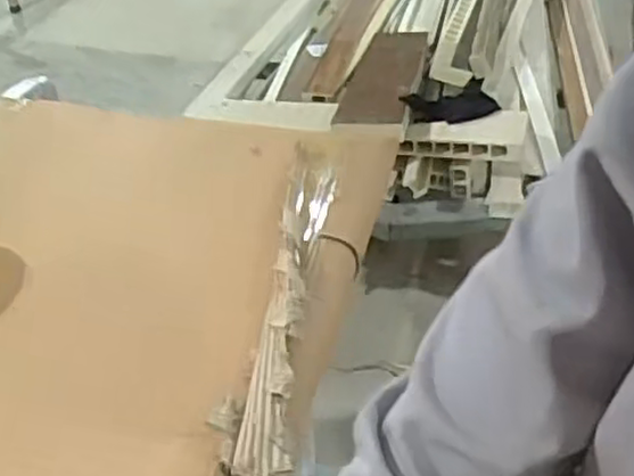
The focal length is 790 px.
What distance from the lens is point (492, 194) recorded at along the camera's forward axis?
1.61 metres

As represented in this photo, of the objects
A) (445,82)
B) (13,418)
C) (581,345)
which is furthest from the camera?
(445,82)

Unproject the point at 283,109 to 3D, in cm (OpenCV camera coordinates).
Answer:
(-7.3, -28.3, 173.7)

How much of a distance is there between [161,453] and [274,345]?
0.372 ft

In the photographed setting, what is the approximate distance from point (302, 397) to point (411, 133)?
3.495 feet

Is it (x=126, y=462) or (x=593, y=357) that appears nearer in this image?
(x=593, y=357)

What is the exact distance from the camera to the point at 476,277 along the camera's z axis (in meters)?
0.37

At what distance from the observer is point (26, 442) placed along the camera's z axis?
59.1cm

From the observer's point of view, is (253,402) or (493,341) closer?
(493,341)

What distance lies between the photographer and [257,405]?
571 millimetres

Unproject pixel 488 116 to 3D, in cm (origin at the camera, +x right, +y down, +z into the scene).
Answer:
(34.4, -24.3, 158.5)

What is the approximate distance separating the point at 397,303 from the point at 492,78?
569 mm

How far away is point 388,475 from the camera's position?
0.36 meters

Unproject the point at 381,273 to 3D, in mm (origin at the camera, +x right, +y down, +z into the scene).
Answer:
(152, 83, 1866)

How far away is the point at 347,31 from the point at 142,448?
5.256ft

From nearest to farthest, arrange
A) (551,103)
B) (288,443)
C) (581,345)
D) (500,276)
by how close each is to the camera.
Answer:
1. (581,345)
2. (500,276)
3. (288,443)
4. (551,103)

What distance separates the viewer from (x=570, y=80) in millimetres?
2053

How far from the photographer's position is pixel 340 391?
1664 mm

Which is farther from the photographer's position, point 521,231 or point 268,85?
point 268,85

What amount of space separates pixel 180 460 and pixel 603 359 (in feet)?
1.11

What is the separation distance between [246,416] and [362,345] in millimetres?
1332

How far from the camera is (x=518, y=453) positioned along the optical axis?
344 millimetres

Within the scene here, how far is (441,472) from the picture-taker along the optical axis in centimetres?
35.8
